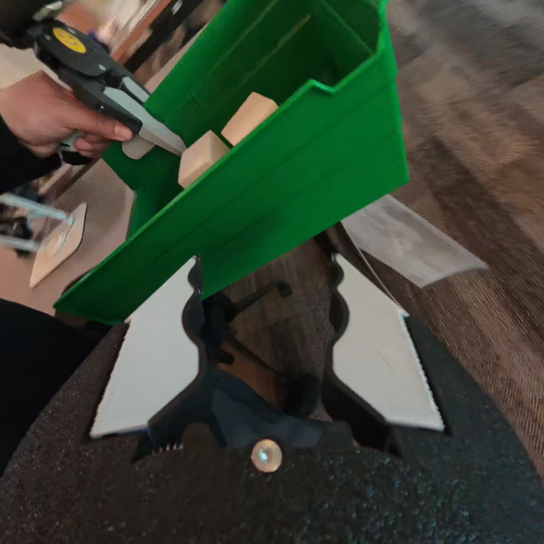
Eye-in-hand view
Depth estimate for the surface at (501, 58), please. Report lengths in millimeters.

about 1160 millimeters

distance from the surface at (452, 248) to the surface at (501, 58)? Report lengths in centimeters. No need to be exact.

about 129 centimeters

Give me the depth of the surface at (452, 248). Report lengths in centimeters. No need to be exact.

about 43 centimeters

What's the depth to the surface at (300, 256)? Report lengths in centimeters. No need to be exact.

about 128 centimeters

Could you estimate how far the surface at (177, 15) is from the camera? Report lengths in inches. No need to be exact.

about 62 inches

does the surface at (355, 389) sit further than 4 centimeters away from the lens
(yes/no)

yes

